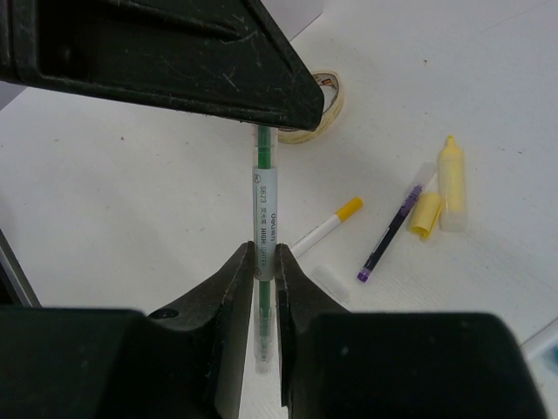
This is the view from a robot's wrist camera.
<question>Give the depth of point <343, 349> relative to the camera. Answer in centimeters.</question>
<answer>Around 3 cm.</answer>
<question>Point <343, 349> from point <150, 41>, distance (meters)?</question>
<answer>Around 0.10 m.</answer>
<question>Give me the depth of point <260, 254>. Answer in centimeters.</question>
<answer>Around 14 cm.</answer>
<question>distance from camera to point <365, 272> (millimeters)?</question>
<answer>Around 326 mm.</answer>
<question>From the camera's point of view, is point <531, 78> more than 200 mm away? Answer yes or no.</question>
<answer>Yes.</answer>
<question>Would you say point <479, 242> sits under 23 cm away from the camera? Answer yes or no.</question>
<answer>No.</answer>
